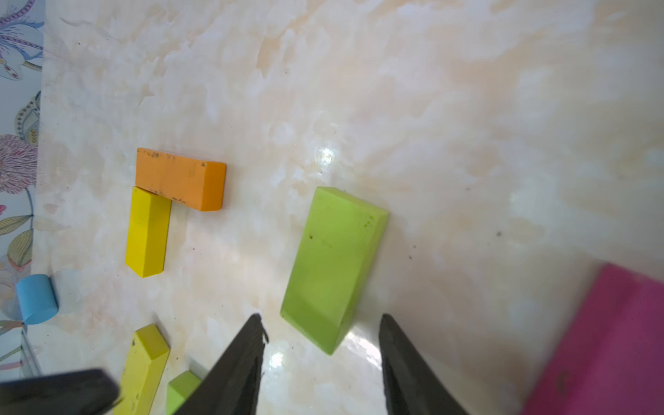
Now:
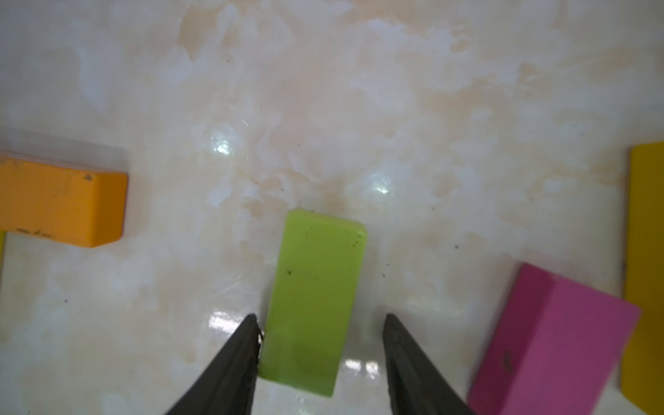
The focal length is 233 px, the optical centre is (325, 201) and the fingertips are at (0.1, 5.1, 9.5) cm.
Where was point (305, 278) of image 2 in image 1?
[322, 244]
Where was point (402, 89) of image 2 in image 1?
[431, 66]
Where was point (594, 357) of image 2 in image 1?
out of view
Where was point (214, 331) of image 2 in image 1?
[270, 283]
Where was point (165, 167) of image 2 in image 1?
[246, 158]
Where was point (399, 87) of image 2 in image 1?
[428, 65]
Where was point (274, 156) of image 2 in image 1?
[315, 144]
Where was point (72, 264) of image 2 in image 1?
[197, 224]
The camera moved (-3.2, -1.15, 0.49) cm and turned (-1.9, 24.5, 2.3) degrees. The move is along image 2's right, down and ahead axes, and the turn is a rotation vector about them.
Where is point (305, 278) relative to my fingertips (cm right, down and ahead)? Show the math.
Same point in image 1: (322, 244)
Lens distortion: small
With the camera's turn undone = (322, 244) rotated by (1.9, -24.5, -2.3) degrees = (217, 242)
Disparity in x = 217 - 305 = -88 px
Pixels from centre = 217 - 325 = -108 px
Depth = (focal length * move right - pixels from centre * move ahead) / disparity = (233 * (-3.2) - (-108) * 0.49) / (-88) = (-745.6 - (-52.92)) / (-88) = -692.68 / (-88) = 7.9 cm
Right of the camera ≈ -0.7 cm
Down from the camera ≈ 2.4 cm
Offset = (right, down, depth) - fingertips = (-0.7, 2.4, 7.9) - (0.1, 5.1, 9.5) = (-0.8, -2.7, -1.6) cm
Between the fingers? no
